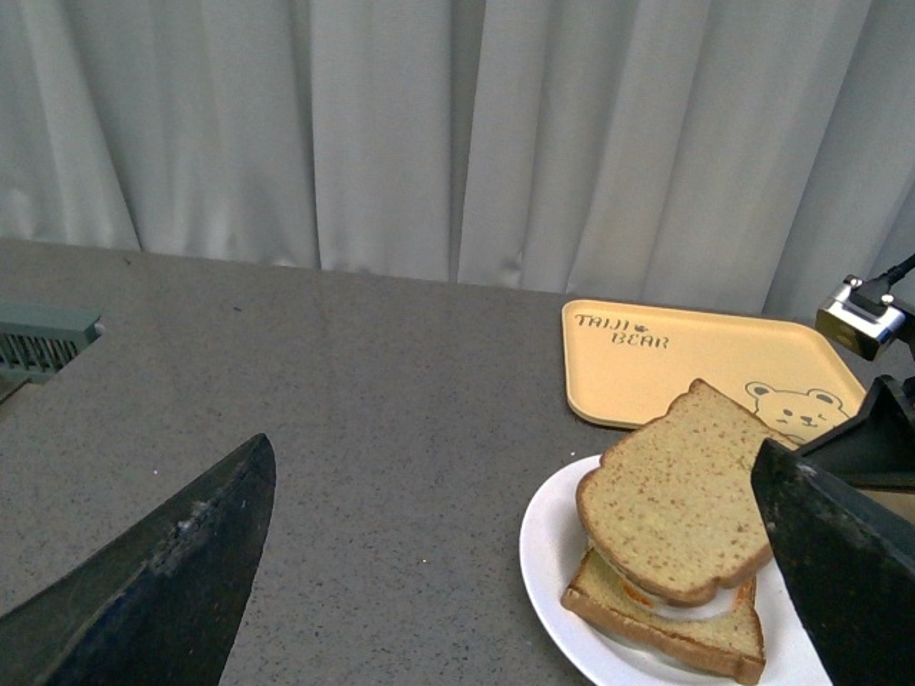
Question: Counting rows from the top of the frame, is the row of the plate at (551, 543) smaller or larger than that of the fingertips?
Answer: larger

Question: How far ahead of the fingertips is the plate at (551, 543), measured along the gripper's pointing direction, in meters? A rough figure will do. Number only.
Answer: 0.19

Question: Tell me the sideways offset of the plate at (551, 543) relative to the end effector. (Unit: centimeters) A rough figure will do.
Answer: right: 5

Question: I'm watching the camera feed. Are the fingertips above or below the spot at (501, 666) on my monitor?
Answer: above

